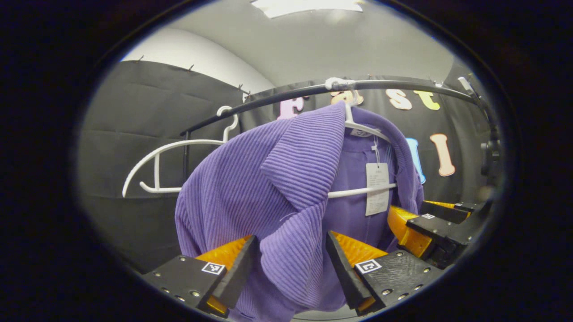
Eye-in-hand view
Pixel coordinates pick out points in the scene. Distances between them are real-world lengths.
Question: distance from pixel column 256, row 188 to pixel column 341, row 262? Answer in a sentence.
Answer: That's roughly 9.9 centimetres.

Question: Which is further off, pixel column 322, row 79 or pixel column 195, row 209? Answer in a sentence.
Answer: Pixel column 322, row 79 is the more distant one.

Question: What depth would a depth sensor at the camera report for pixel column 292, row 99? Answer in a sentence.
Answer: That's 108.2 centimetres.

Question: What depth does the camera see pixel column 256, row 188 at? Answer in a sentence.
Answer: I'd say 12.5 centimetres.

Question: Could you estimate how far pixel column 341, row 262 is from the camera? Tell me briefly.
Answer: 7.0 centimetres from the camera.

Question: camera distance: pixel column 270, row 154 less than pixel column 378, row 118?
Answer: Yes

